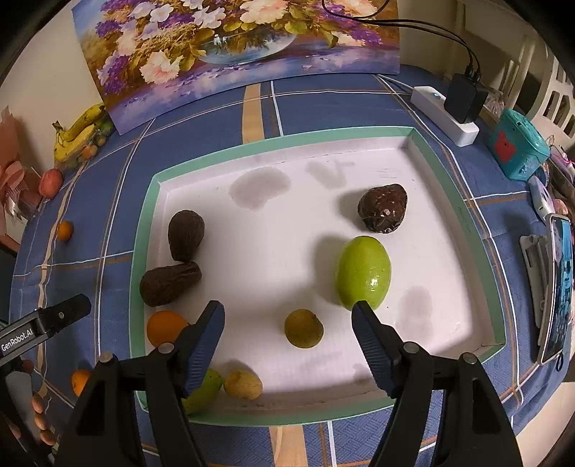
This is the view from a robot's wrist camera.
Measured in 3D, the distance from the large green fruit at pixel <363, 272> to the point at <223, 201> is 0.15 m.
A string stretched from the point at <115, 216> to the power strip at pixel <444, 115> would measure 0.47 m.
Comparing how far the point at <422, 368> and the power strip at pixel <444, 115> are from the camera, the nearer is the point at <422, 368>.
The camera is separated from the large green fruit at pixel <363, 272> by 0.13 m.
Looking through the camera, the small olive fruit at pixel <304, 329> is about 0.13 m away.
Measured from the camera, the closer of the point at <389, 97> and the point at <312, 159> is the point at <312, 159>.
In camera coordinates, the point at <223, 201> has a depth of 0.21 m.
